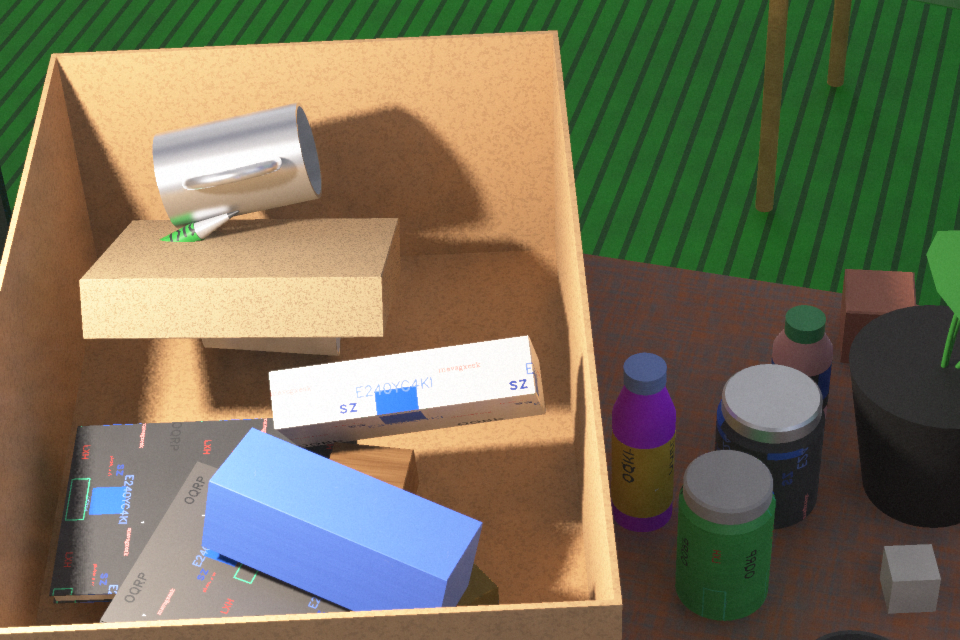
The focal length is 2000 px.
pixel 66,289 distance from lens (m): 1.6
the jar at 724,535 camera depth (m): 1.3
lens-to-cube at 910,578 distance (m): 1.4
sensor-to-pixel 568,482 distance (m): 1.5
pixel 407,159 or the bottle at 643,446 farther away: pixel 407,159
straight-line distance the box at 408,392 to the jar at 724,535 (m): 0.2
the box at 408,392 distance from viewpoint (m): 1.3
